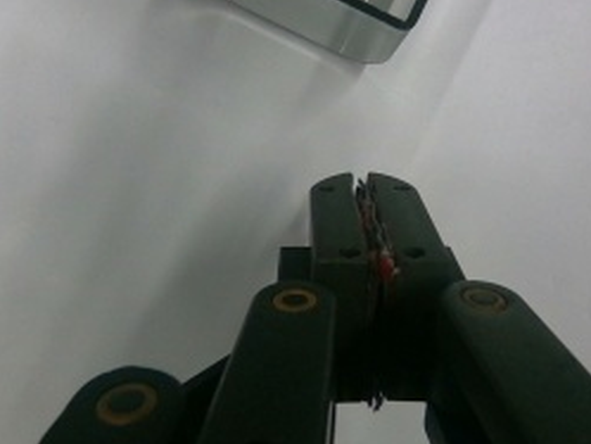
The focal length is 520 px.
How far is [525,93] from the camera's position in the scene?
15.3 cm

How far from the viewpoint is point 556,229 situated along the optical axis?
0.510 feet

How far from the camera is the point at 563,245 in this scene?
0.156m

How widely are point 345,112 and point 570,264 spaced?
8.4cm

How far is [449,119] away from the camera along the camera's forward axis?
0.504 ft

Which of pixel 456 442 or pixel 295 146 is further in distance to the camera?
pixel 295 146

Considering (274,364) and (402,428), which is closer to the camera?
(274,364)

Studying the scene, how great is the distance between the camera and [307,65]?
0.153 m

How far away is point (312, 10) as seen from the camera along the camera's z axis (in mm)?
123

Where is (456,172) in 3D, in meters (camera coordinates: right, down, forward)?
(0.049, -0.015, 0.155)

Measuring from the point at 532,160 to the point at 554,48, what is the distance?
0.113ft

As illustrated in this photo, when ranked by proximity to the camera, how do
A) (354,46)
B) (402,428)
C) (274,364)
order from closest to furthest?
(274,364)
(354,46)
(402,428)

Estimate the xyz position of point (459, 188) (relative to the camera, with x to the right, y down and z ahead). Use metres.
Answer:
(0.050, -0.010, 0.155)

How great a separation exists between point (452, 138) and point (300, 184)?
0.158 ft

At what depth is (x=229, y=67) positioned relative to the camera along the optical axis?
0.505 feet

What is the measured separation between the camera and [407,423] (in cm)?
16.1

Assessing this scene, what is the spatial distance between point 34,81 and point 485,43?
13.7 cm
